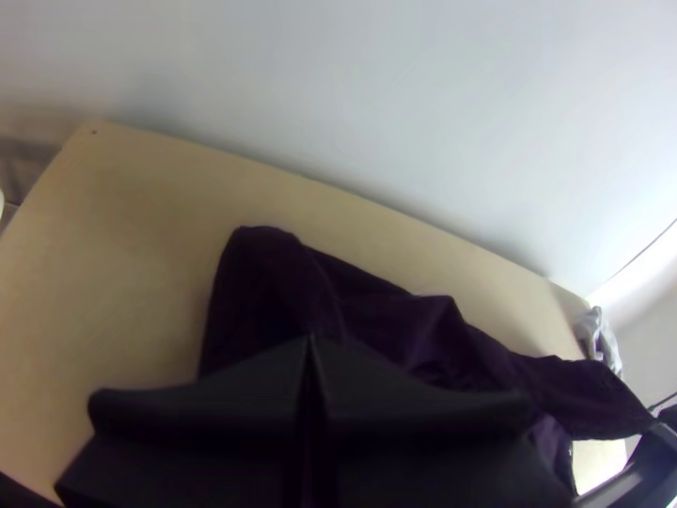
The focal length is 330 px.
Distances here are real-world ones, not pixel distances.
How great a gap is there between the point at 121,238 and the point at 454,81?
0.472 m

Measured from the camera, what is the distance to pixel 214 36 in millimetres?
339

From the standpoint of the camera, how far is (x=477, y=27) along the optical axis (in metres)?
0.343

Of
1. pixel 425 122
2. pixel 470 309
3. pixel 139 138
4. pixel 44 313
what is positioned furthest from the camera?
pixel 425 122

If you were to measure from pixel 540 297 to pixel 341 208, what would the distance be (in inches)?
18.19

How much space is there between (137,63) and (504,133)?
0.595 meters

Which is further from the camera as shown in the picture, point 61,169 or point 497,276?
point 497,276

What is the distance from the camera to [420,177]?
55.6cm

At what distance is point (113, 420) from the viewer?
0.119 feet

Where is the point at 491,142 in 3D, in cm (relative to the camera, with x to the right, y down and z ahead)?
(27.0, -19.3, 49.9)

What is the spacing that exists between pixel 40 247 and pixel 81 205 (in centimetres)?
6.0

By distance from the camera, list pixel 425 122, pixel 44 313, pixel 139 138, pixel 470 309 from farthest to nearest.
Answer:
1. pixel 425 122
2. pixel 470 309
3. pixel 139 138
4. pixel 44 313

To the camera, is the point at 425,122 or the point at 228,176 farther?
the point at 425,122

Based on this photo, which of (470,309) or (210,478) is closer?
(210,478)

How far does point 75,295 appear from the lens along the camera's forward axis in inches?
7.48

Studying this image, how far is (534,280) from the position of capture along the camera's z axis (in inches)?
23.20

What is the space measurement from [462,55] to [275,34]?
26.2 cm

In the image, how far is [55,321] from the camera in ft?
0.557

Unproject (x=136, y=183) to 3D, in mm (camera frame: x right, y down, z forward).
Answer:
(-202, -73, 276)

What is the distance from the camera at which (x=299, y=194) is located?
382mm

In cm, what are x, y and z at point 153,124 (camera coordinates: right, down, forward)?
(-28.9, -20.9, 42.6)

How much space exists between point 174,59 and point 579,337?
0.934m

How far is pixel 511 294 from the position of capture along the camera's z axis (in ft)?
1.647
